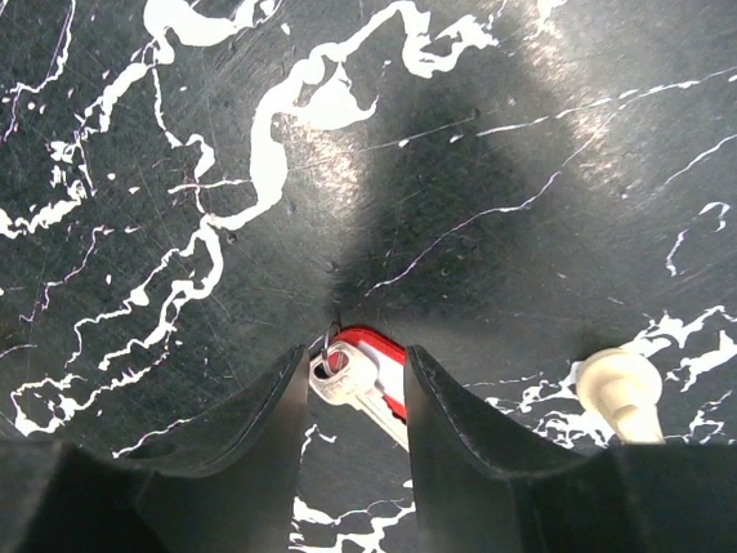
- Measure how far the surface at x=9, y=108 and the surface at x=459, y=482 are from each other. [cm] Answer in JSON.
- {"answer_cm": 17.7}
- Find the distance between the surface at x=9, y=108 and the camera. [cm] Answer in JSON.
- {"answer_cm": 16.0}
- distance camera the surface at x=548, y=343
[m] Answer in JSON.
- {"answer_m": 0.161}
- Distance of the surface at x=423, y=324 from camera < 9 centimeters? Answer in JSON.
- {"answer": false}
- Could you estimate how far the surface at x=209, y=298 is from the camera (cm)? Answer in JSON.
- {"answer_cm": 17.5}
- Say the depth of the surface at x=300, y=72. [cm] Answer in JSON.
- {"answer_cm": 14.1}
